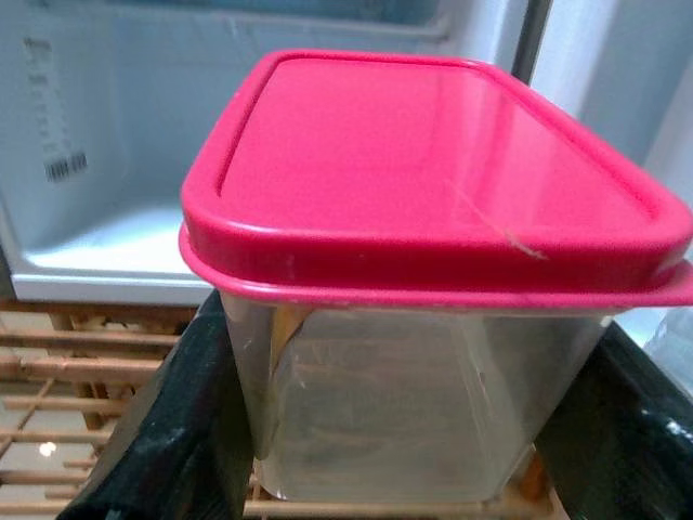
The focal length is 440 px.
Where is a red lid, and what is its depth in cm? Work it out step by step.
Pixel: (354, 179)
Edges: (189, 175), (657, 184)
Size in the image = √((657 - 189)² + (184 - 175)²) = 468 px
True size ≈ 6.5 cm
Distance from the camera = focal length · true size / size in the image = 440 · 6.5 / 468 = 6.1 cm
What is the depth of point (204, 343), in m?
0.065
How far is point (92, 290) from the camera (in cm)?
33.5
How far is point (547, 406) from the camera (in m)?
0.069
